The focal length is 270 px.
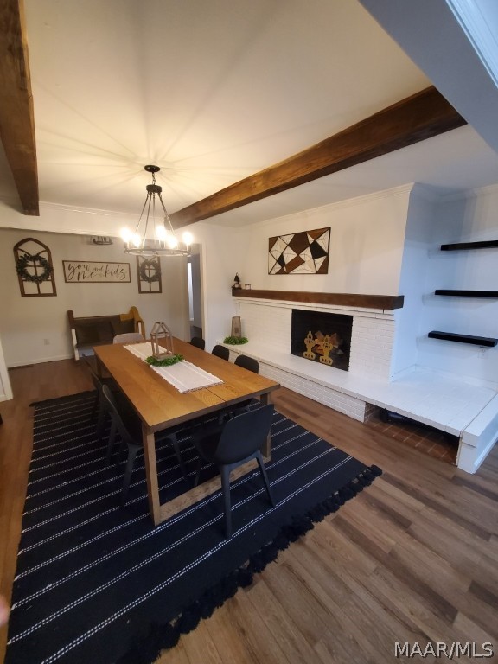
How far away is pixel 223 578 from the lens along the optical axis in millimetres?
1331

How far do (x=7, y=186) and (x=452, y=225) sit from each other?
443 centimetres

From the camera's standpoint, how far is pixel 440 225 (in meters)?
2.84

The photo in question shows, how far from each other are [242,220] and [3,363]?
3.47 m

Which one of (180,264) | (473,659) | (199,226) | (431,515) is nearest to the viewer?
(473,659)

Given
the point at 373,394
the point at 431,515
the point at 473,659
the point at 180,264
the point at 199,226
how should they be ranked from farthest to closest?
the point at 180,264 > the point at 199,226 > the point at 373,394 > the point at 431,515 > the point at 473,659

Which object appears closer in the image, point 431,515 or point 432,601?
point 432,601

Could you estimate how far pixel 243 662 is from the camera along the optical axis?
1058 millimetres

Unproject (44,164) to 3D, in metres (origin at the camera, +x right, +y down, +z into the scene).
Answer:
(-1.57, -1.29, 2.05)

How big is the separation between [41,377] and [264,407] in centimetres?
386

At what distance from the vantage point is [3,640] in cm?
111

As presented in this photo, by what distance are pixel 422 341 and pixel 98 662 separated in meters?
3.55

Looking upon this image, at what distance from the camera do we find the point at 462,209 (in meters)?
2.70

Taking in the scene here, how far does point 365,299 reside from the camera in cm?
279

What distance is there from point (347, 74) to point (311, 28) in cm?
28

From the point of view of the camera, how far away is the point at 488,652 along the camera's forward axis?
3.60 ft

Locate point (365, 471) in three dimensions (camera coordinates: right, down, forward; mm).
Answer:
(892, 1071, 2045)

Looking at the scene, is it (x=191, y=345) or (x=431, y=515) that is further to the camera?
(x=191, y=345)

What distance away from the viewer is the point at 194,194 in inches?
109

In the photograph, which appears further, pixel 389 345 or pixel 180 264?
pixel 180 264

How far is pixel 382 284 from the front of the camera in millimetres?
2752

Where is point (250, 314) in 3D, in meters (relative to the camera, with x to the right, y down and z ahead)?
(0.02, -0.29, 4.41)

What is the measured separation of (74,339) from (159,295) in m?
1.71
